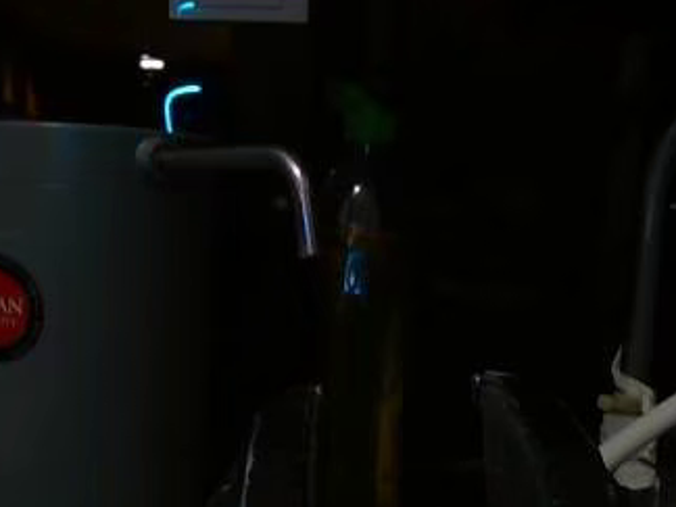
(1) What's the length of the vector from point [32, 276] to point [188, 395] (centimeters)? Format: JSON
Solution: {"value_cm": 9.2}
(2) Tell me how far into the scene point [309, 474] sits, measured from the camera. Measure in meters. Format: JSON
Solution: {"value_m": 0.081}
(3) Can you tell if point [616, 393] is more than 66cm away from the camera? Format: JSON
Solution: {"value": false}
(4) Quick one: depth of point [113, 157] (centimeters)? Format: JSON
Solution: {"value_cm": 37.0}
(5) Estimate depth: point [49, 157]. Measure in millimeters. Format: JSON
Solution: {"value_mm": 367}
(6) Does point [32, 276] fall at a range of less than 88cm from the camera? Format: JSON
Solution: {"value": true}
